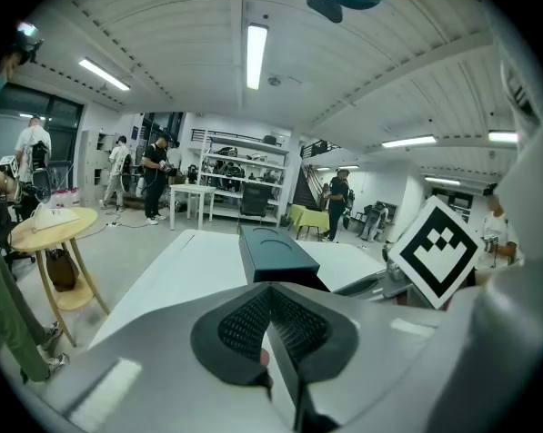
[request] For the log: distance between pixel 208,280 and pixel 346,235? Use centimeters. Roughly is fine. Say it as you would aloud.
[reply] four hundred forty-two centimetres
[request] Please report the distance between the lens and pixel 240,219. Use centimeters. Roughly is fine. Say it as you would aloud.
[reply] three hundred forty-two centimetres
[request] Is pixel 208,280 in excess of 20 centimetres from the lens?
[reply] yes
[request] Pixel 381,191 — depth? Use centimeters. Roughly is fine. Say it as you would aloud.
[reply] four hundred twenty-three centimetres
